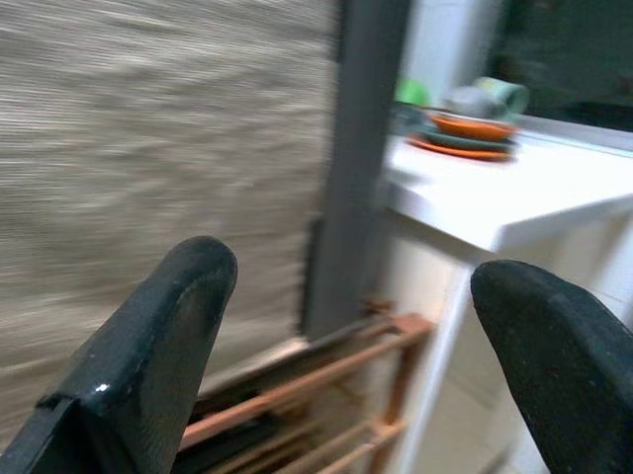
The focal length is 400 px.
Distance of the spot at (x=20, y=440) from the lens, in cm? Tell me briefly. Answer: The camera is 5.3cm from the spot at (x=20, y=440).
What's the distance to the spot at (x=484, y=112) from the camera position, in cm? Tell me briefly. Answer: The camera is 86.4cm from the spot at (x=484, y=112).
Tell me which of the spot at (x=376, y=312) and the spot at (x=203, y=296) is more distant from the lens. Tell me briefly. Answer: Looks like the spot at (x=376, y=312).
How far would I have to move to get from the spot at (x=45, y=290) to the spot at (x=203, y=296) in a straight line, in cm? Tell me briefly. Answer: Somewhere around 19.5cm.
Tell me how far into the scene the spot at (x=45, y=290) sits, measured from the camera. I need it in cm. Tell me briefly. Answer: Somewhere near 22.5cm.
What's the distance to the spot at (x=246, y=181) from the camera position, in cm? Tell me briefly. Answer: Its depth is about 29.2cm.
